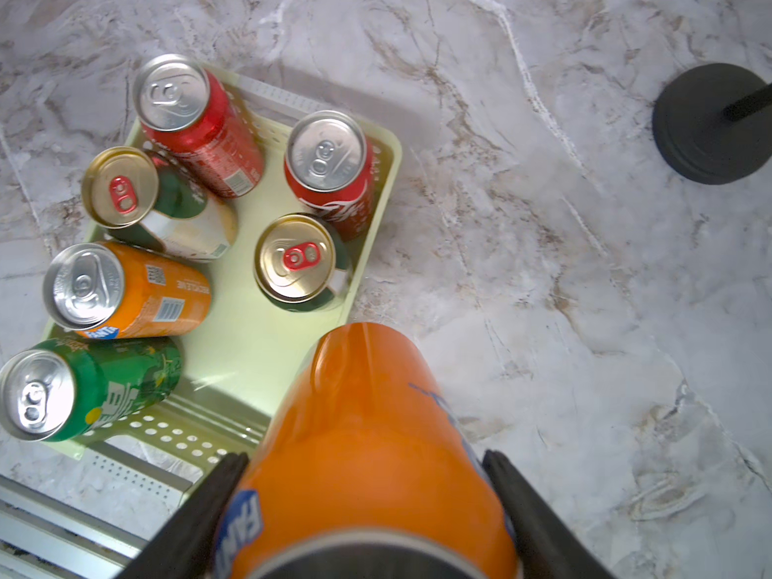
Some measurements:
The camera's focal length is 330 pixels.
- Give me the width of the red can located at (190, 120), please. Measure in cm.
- Close to 5.8 cm.
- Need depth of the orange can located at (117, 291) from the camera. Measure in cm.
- That's 21.9 cm.
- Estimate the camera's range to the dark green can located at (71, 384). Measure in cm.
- Close to 21.2 cm.
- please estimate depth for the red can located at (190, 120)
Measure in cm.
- The red can located at (190, 120) sits about 23.1 cm away.
